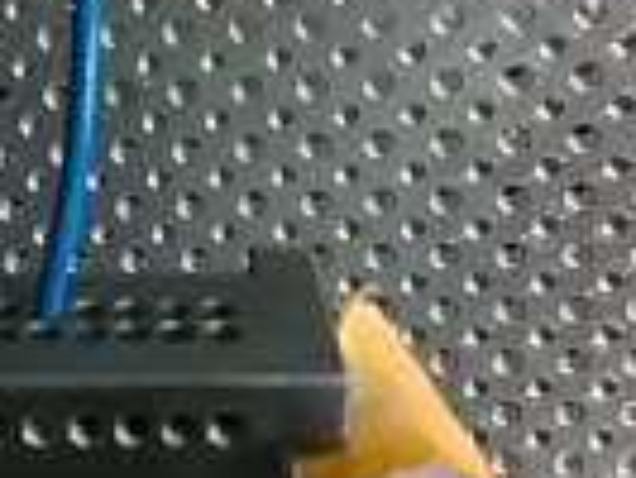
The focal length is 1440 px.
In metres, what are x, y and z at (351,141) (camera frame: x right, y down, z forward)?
(0.010, -0.031, 0.459)

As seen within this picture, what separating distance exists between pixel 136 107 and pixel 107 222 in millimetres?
43

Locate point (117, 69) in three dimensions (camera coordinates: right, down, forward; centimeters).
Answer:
(-6.2, -5.3, 44.7)

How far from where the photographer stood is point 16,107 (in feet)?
1.48

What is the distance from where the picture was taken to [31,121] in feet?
1.50

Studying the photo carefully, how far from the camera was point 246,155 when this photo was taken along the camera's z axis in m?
0.46

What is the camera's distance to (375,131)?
462 mm

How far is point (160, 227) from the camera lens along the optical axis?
0.48 metres

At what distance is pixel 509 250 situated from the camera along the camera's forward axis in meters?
0.48

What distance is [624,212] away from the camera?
1.548ft

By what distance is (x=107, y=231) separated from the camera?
0.48m

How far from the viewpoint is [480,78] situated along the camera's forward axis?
45.0 cm

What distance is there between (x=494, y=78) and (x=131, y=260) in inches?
5.21

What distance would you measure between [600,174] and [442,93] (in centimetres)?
5.5

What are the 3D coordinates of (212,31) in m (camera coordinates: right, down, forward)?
(-0.032, -0.064, 0.441)

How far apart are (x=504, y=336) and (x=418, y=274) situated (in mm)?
36
